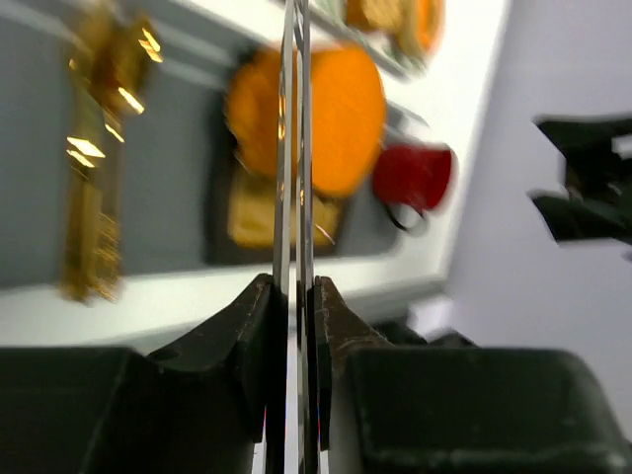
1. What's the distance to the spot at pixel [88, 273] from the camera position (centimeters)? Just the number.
28.3
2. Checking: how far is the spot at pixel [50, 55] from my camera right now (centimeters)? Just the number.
23.2
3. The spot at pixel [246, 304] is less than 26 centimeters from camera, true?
Yes
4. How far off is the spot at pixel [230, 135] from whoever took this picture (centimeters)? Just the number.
34.3
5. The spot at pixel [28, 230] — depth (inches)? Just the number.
9.8
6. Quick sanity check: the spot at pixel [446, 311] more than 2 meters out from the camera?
No
